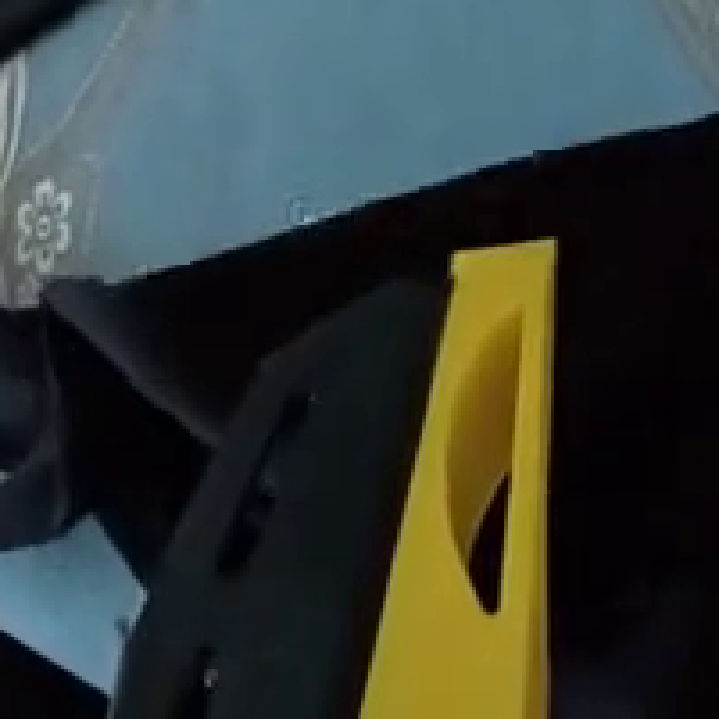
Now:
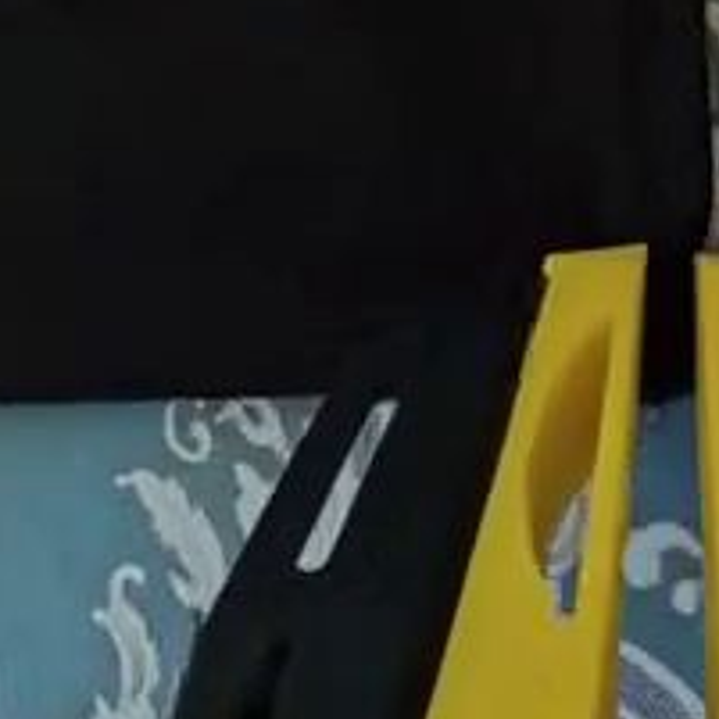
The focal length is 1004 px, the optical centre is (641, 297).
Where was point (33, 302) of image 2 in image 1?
out of view
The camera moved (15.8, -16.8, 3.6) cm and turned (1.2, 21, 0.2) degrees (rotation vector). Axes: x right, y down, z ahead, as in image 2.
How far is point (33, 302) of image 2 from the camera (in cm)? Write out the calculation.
Match in image 1: out of view, so can't triangulate
Estimated depth ≈ 19.6 cm
